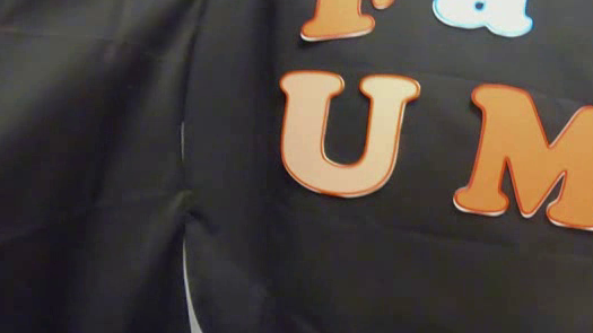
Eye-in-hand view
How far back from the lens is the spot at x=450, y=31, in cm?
64.1
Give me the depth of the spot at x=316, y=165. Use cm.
74.2
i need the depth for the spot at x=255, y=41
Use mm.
823
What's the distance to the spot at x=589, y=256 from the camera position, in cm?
52.2
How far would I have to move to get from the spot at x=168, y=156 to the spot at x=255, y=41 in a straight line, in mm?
361
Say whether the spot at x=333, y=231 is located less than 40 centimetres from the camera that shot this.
No.
